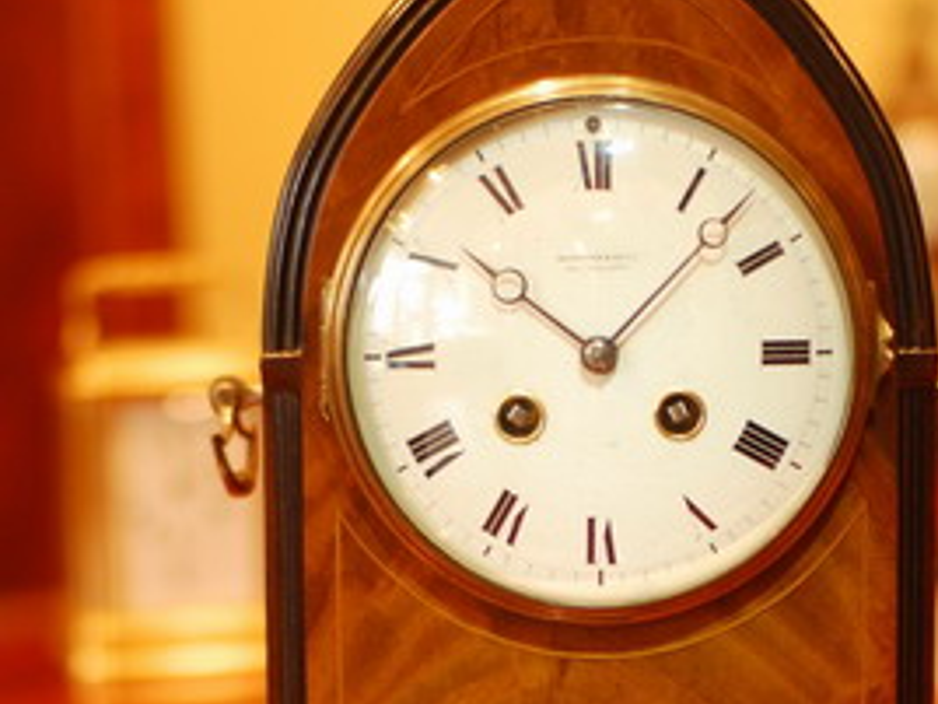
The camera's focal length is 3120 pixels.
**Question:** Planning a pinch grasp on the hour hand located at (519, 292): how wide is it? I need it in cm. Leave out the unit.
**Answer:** 0.8

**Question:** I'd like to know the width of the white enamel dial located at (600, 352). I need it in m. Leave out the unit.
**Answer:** 0.125

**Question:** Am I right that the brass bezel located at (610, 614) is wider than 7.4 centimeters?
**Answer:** Yes

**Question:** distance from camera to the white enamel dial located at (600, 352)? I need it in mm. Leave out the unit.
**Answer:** 765

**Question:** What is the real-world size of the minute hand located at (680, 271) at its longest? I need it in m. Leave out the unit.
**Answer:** 0.050

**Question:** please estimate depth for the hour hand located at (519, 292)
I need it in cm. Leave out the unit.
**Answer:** 76.6

